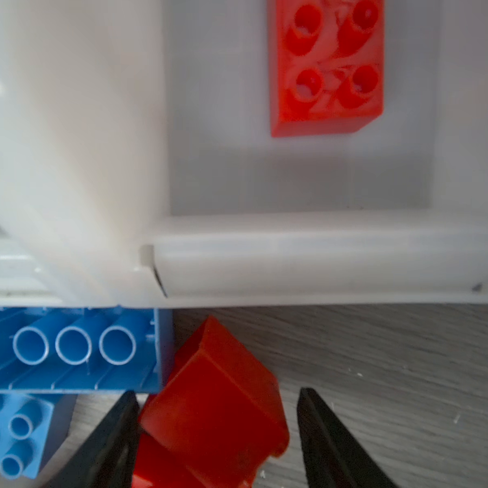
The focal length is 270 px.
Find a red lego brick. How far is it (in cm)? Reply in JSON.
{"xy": [214, 417], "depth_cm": 8.6}
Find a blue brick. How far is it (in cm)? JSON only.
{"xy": [52, 349], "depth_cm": 9.9}
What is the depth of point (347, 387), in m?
0.114
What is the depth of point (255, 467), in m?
0.087
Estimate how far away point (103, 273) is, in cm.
6.7
